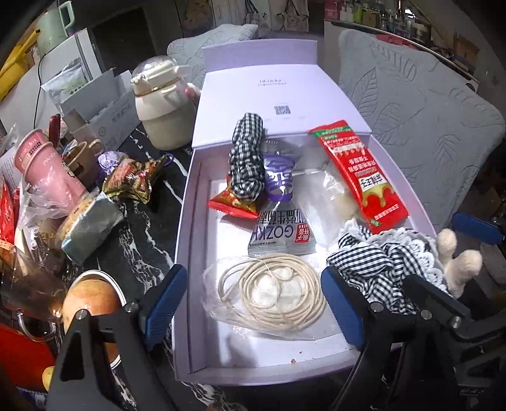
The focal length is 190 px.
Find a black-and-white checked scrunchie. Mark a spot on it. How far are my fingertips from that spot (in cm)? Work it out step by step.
Where the fingertips would meet: pixel (251, 264), depth ≈ 13.1 cm
Black-and-white checked scrunchie: pixel (245, 159), depth ≈ 16.6 cm
Forward = object depth - fingertip depth = 16.6 - 13.1 = 3.5 cm
Right of the fingertips ≈ -0.6 cm
Down from the fingertips ≈ -8.3 cm
Straight-line distance = sqrt(forward^2 + right^2 + down^2) = sqrt(3.5^2 + (-0.6)^2 + (-8.3)^2) = 9.0 cm
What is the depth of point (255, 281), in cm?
15.8
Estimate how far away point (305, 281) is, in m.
0.152
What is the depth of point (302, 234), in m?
0.174
